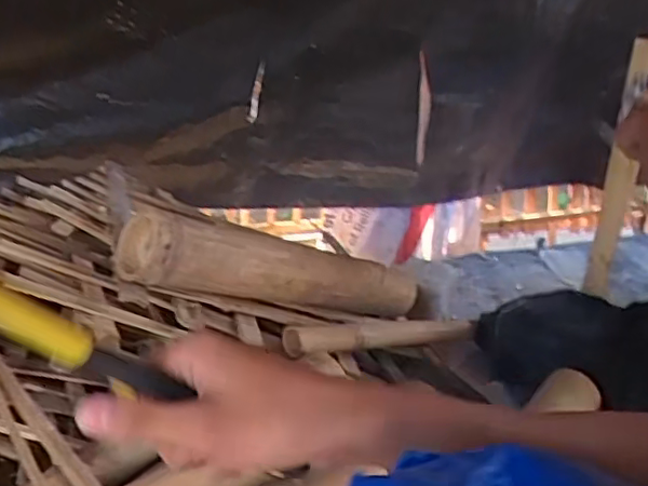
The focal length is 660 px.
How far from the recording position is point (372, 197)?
6.574 ft

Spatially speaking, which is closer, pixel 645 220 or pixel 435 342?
pixel 435 342

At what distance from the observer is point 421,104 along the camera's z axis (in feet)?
5.794

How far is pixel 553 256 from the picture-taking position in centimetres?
152.1

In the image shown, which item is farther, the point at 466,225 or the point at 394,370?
the point at 466,225

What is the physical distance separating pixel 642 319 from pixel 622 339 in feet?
0.237

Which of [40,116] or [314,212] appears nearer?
[40,116]

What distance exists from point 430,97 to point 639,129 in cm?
84.2

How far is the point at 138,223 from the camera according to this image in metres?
0.758

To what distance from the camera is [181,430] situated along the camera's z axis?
1.009 ft

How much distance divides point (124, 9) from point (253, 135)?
0.490m

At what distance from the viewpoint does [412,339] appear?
0.995 meters

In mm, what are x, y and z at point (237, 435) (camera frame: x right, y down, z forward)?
(-40, 89, 303)

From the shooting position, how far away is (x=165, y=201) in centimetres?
114.8

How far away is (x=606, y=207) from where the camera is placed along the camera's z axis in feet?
4.261

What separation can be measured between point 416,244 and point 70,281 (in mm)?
1384

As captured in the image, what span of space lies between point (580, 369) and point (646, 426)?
48.8 centimetres

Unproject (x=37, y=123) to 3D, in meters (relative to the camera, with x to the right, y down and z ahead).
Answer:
(-0.786, -0.327, 1.786)

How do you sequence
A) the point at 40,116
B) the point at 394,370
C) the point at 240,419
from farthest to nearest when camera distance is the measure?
the point at 40,116 → the point at 394,370 → the point at 240,419

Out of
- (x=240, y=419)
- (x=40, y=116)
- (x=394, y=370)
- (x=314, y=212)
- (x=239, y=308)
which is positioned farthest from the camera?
(x=314, y=212)

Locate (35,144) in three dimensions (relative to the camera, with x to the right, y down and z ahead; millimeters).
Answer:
(-800, -274, 1806)

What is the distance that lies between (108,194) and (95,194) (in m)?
0.033

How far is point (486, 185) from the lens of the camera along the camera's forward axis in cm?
214.2
